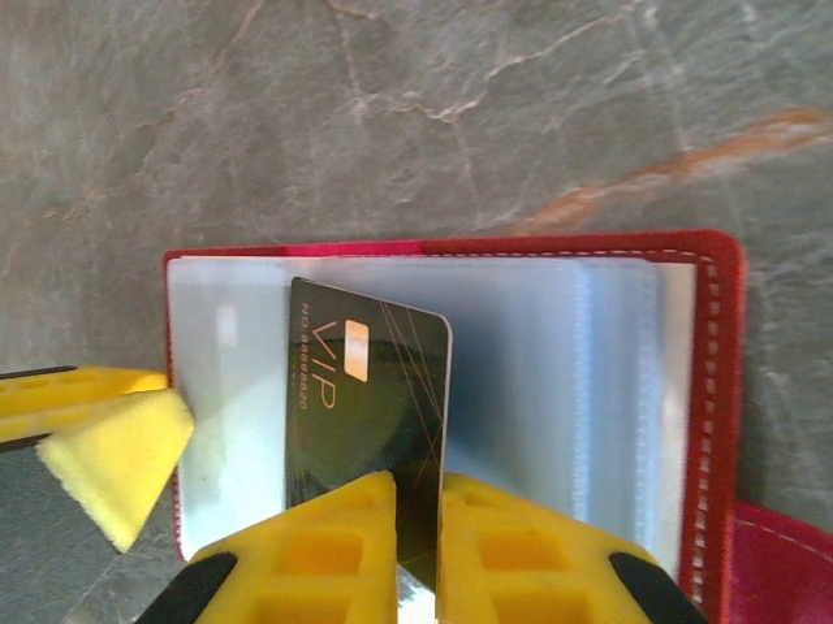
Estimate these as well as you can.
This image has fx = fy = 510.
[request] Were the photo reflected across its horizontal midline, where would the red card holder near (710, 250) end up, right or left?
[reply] right
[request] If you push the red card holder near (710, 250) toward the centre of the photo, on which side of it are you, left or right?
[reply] right
